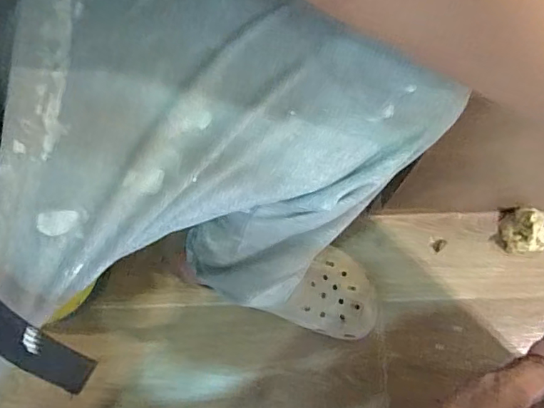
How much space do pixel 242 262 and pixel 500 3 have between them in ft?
1.470

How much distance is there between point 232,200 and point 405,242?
0.452m

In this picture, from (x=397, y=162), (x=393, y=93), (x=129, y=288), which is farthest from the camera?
(x=129, y=288)

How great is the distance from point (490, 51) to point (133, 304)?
642 mm

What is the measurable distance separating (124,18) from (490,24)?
0.221m

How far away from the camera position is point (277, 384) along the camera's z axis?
666mm

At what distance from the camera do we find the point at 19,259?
0.315 metres

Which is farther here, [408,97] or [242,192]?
[242,192]

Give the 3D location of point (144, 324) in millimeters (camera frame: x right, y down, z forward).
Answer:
(-177, 168, 695)

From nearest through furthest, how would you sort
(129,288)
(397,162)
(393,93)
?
(393,93) < (397,162) < (129,288)

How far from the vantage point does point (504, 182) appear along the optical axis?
493 millimetres

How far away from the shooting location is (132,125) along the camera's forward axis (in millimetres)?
285

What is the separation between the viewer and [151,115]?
0.280 meters

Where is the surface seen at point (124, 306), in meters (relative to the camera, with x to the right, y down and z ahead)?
(-0.206, 0.143, 0.701)

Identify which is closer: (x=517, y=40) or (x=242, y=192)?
(x=517, y=40)

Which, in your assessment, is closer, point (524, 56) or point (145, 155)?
point (524, 56)

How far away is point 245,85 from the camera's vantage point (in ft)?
0.850

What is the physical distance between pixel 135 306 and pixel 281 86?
531 millimetres

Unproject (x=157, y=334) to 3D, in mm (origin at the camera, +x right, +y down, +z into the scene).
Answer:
(-159, 180, 691)

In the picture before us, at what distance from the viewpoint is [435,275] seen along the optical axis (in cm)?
69.8

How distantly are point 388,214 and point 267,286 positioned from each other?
0.258 meters

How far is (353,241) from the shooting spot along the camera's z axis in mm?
716

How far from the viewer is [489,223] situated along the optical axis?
705 mm
